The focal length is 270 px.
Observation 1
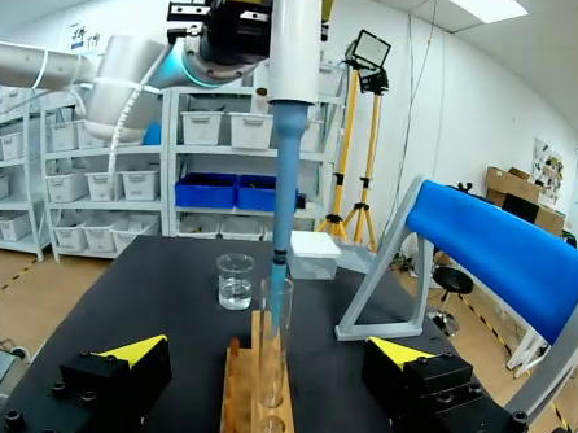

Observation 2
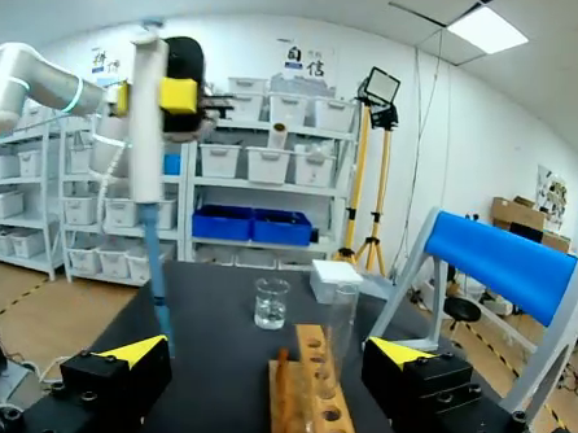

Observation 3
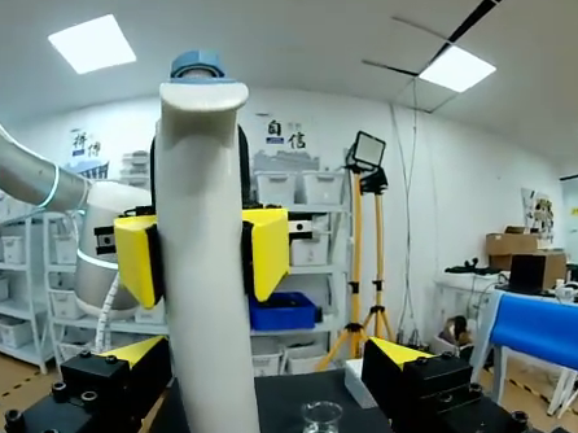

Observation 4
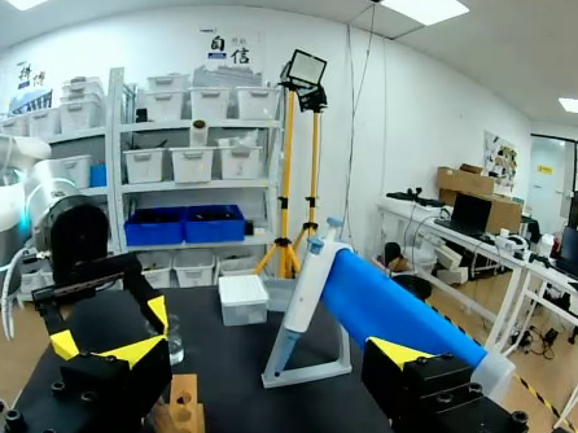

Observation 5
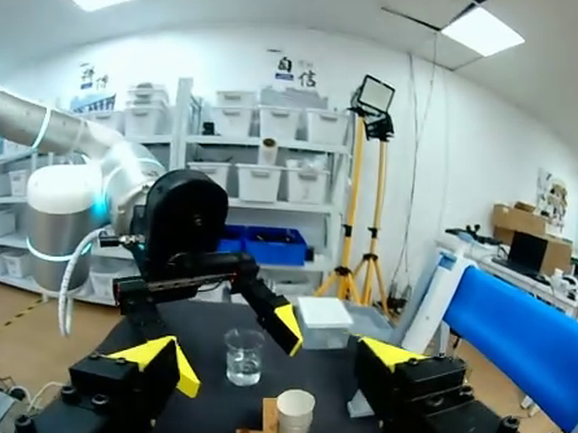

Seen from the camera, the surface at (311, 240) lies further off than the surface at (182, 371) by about 2.30 m.
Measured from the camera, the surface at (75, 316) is 1.59 m away.
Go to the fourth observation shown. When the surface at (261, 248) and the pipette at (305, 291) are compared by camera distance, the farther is the surface at (261, 248).
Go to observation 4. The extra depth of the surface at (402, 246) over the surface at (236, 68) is 0.71 m.
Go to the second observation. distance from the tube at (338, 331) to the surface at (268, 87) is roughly 2.43 m
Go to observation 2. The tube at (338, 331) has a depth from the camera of 0.22 m.
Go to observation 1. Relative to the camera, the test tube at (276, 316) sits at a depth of 0.16 m.
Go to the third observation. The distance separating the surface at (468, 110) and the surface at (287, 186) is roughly 2.56 m.
